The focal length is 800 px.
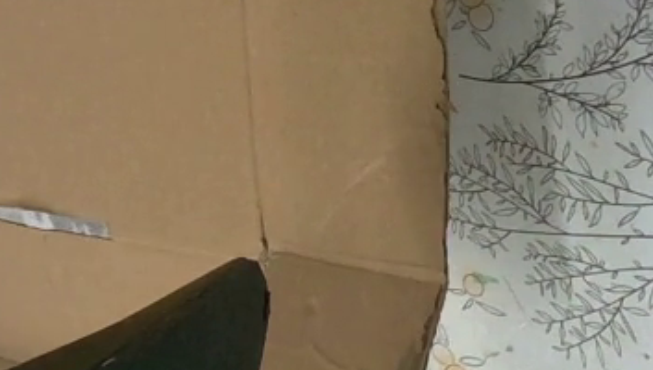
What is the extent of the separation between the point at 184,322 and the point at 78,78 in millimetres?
149

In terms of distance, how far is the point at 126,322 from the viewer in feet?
0.385

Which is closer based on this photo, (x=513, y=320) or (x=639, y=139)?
(x=639, y=139)

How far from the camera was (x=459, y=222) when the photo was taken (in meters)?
0.247

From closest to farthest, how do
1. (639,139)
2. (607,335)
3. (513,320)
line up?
(639,139)
(607,335)
(513,320)

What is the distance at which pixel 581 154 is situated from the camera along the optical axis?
203 millimetres

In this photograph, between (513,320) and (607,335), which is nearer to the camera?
(607,335)

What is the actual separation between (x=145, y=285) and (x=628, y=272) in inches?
5.62

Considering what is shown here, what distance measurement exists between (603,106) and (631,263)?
4.4 centimetres

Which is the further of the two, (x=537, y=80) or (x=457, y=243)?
(x=457, y=243)

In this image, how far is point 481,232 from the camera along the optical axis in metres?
0.241

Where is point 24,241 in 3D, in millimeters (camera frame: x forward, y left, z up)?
(282, 95, -18)

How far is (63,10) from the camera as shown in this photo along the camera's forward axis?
9.53 inches

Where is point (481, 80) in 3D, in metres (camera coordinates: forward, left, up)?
(0.221, -0.044, 0.029)

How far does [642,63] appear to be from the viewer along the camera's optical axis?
0.181 metres

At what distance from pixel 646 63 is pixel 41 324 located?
0.710ft

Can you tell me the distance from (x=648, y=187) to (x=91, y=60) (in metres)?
0.158

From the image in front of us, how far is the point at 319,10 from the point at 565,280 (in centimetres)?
10.2

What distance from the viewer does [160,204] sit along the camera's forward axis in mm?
242

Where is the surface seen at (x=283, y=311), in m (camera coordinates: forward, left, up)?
(0.211, 0.010, -0.032)

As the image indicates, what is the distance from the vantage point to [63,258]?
0.899ft

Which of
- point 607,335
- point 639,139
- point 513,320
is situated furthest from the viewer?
point 513,320

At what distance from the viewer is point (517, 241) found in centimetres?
23.2
